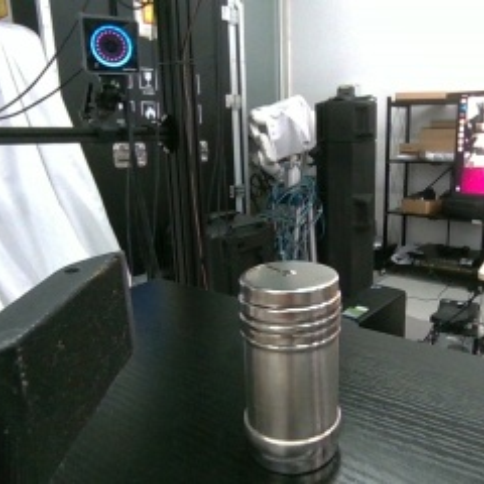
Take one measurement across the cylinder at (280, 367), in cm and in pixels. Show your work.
Actual span ≈ 3.7 cm
Endpoints: (245, 367), (337, 367)
Span in pixels = 337 − 245 = 92 px
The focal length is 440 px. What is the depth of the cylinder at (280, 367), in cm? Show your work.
Distance = focal length × actual span / span in pixels = 440 × 3.7 / 92 = 17.7 cm
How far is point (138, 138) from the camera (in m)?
1.275
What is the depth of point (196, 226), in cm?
143.9
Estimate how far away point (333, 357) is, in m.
0.175
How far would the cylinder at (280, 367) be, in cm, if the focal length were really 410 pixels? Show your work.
Distance = focal length × actual span / span in pixels = 410 × 3.7 / 92 = 16.5 cm
